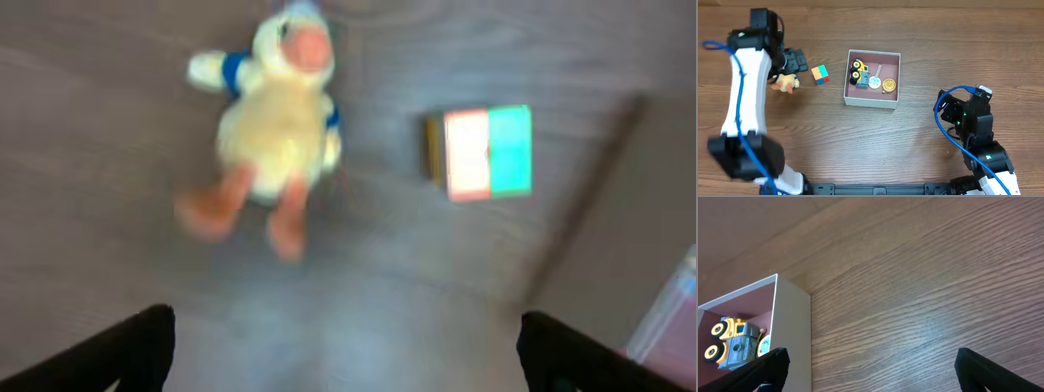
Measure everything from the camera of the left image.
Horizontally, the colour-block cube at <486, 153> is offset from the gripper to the right.
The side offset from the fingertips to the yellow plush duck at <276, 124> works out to 4.1 centimeters to the left.
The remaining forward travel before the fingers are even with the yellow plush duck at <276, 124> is 12.9 centimeters.
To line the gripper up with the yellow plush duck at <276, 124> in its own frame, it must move 2.0 centimeters up.
